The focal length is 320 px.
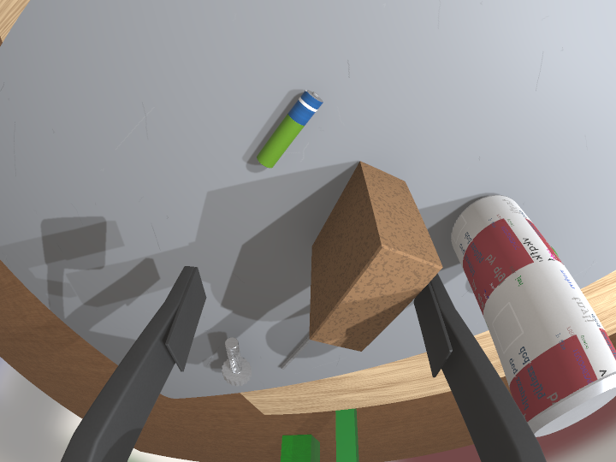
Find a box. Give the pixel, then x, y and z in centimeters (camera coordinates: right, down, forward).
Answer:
(368,260), at (2.2, 1.1, 11.6)

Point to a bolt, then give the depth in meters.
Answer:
(236,368), 0.271 meters

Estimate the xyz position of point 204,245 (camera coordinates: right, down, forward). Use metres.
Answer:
(-0.070, 0.010, 0.207)

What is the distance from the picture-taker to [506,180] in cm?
16.9

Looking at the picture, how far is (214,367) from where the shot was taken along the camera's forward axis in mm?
312

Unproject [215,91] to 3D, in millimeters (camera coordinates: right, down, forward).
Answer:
(-47, -71, 146)

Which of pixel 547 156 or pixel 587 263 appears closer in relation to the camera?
pixel 547 156

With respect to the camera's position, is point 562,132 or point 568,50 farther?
point 562,132

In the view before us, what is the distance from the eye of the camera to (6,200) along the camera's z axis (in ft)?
0.612

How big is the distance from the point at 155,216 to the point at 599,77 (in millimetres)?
300

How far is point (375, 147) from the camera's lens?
16.3cm

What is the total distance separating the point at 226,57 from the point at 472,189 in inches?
6.16

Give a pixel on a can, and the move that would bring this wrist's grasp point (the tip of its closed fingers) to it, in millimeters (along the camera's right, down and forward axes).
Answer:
(535,316), offset (95, 12, -28)

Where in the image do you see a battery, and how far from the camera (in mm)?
[289, 128], 147 mm

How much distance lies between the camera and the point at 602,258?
20.7 cm

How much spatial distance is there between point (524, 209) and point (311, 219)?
14.5cm

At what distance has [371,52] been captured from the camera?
133 millimetres

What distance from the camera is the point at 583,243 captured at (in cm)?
19.7

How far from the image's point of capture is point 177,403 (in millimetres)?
2226

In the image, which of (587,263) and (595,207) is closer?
(595,207)

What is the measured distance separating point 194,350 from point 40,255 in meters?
0.180
